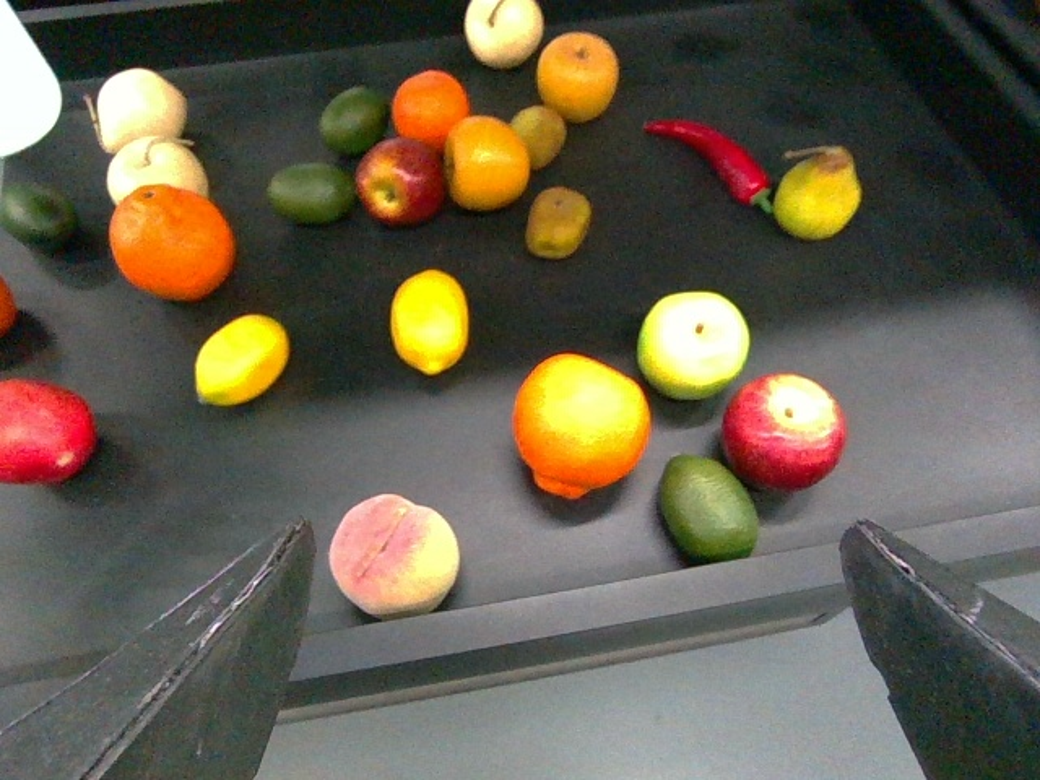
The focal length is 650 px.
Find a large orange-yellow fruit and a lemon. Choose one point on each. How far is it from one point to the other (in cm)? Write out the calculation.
Large orange-yellow fruit: pixel (579, 421), depth ≈ 42.4 cm
Lemon: pixel (428, 319), depth ≈ 50.8 cm
Gap across the image ≈ 13.5 cm
Depth gap = 50.8 - 42.4 = 8.4 cm
Distance = √(gap across the image² + depth gap²) = √(13.5² + 8.4²) = 15.9 cm
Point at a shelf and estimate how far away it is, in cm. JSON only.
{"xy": [941, 309], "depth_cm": 56.0}
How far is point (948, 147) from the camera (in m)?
0.668
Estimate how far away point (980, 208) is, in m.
0.619
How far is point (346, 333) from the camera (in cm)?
56.4
